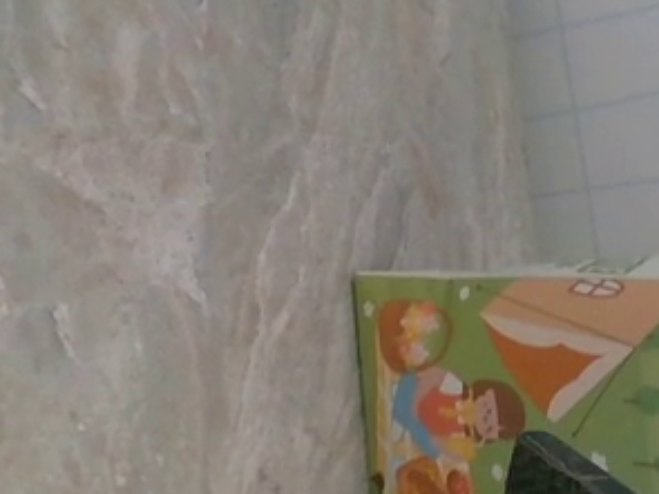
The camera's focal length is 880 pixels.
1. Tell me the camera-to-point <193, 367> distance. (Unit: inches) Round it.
15 in
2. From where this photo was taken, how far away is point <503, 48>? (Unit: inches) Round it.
29 in
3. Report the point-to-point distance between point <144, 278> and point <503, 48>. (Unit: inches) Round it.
18 in
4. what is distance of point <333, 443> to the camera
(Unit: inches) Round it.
19 in
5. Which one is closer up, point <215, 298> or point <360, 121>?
point <215, 298>
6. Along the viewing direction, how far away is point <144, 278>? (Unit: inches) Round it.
15 in
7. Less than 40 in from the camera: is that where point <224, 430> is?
yes
